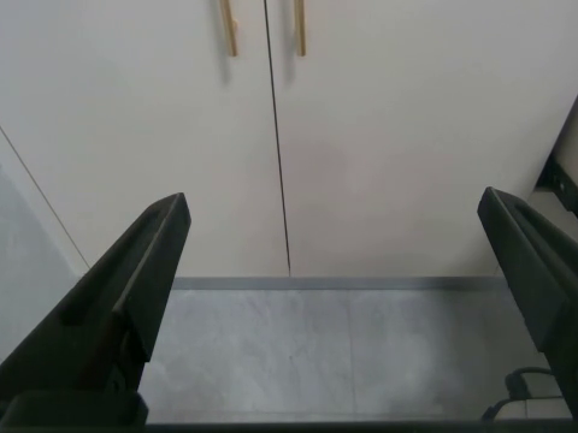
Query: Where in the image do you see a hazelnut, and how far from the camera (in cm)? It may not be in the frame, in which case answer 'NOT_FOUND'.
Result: NOT_FOUND
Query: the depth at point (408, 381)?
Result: 71.2 cm, roughly.
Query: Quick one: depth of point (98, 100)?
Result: 53.9 cm.
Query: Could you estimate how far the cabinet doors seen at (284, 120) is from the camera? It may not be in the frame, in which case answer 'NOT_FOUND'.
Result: Maybe 54.9 cm.
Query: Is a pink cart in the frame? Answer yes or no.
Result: No
